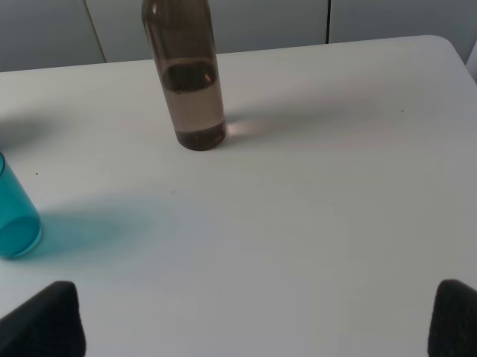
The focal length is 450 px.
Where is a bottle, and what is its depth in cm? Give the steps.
Pixel: (177, 25)
Edge pixels: (159, 77), (217, 69)
Apparent size = sqrt((217 - 159)^2 + (77 - 69)^2) = 59 px
Actual size: about 5.8 cm
Depth = focal length * actual size / apparent size = 450 * 5.8 / 59 = 44.2 cm
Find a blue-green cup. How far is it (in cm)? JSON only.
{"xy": [20, 228], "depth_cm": 41.3}
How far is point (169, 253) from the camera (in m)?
0.44
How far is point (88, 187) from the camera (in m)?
0.51
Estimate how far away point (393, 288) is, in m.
0.40
